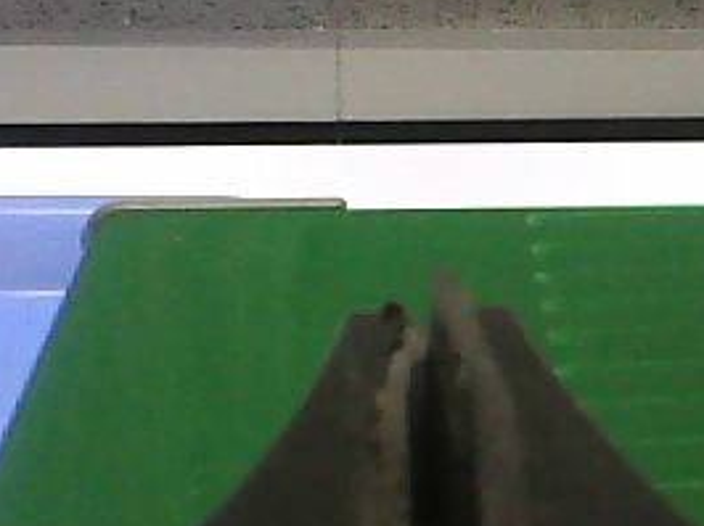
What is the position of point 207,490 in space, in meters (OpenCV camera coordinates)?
(-0.032, 0.049, 0.298)

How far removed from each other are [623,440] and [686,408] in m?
0.021

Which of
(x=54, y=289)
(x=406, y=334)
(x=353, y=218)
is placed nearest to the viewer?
(x=406, y=334)

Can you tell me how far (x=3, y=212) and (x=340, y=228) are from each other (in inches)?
6.00

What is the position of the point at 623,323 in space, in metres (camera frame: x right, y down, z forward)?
(0.072, 0.016, 0.347)

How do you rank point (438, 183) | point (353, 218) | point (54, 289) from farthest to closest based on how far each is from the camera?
point (438, 183) → point (54, 289) → point (353, 218)

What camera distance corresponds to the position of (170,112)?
1.971 ft

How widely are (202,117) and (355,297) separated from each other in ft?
0.859

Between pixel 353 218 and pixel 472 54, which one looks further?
pixel 472 54

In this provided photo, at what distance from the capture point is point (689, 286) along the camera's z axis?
1.179ft

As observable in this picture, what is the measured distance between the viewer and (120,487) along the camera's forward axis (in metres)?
0.300

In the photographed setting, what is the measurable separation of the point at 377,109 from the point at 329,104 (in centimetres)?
2.2

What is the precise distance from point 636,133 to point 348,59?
0.450ft

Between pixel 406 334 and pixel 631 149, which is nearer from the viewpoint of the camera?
pixel 406 334

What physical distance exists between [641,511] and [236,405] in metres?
0.250

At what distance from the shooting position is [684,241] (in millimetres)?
379

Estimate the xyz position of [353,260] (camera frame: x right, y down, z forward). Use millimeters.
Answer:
(0, -1, 377)

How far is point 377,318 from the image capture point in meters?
0.114

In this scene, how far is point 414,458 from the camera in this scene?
4.46 inches

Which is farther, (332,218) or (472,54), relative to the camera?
(472,54)

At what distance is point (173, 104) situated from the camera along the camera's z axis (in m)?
0.599

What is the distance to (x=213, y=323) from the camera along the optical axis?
0.353 metres

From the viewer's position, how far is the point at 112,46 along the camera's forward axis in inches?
22.89
